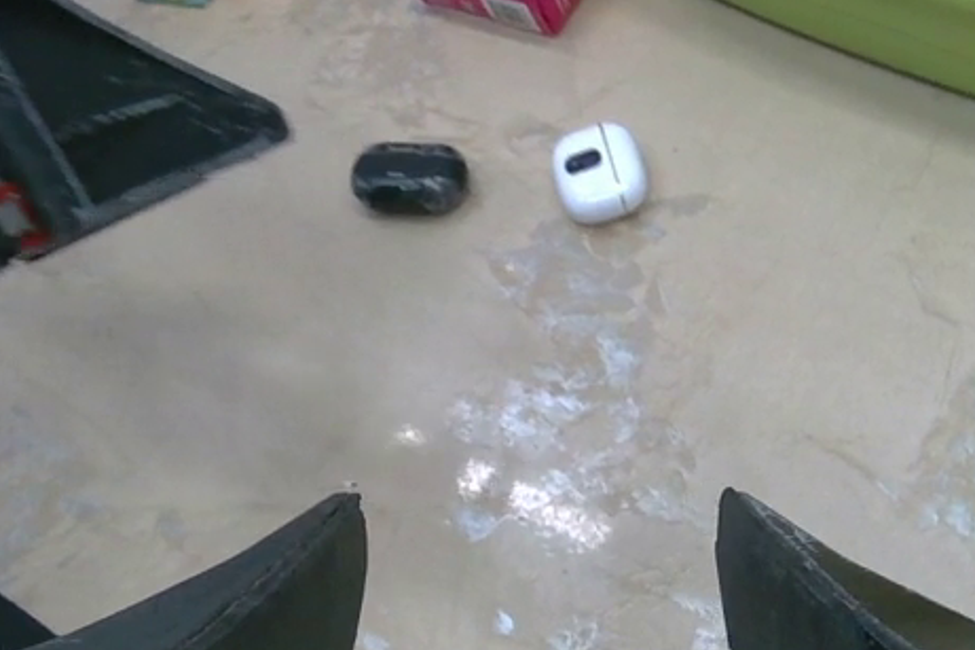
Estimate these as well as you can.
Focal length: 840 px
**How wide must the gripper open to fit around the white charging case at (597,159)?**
44 millimeters

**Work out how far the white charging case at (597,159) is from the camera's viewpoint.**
412 millimeters

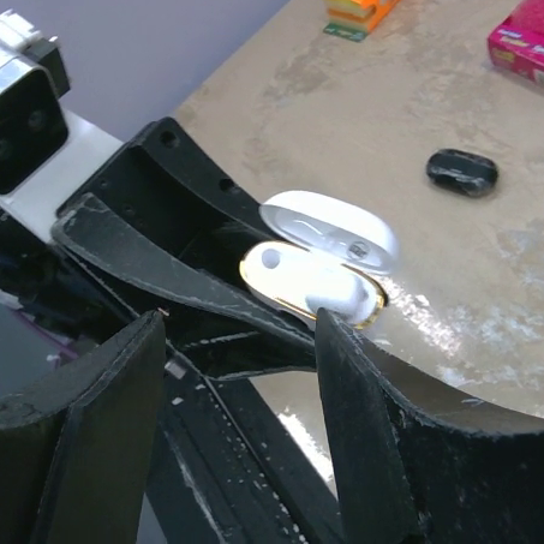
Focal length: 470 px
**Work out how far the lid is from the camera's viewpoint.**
162 millimeters

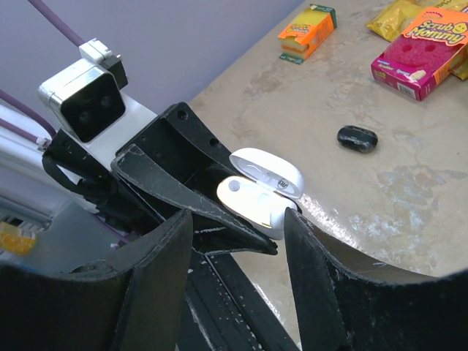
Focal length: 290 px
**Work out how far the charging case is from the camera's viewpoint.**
177 millimeters

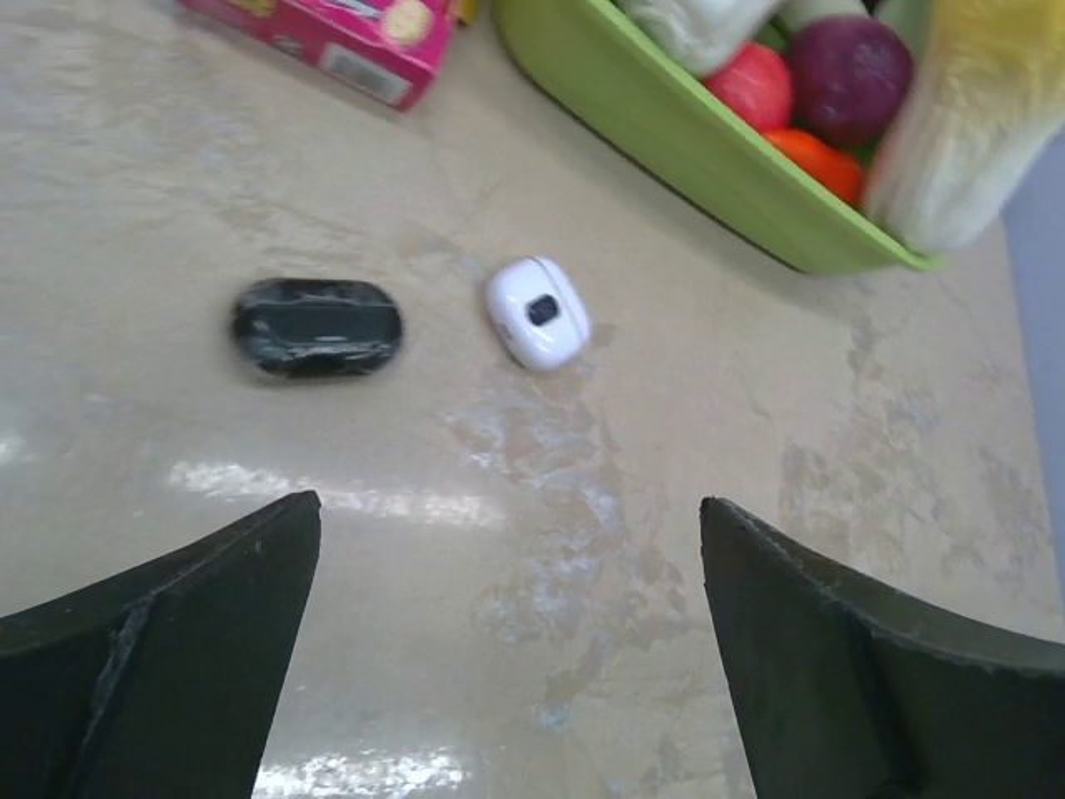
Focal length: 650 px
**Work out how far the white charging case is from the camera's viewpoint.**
303 millimeters

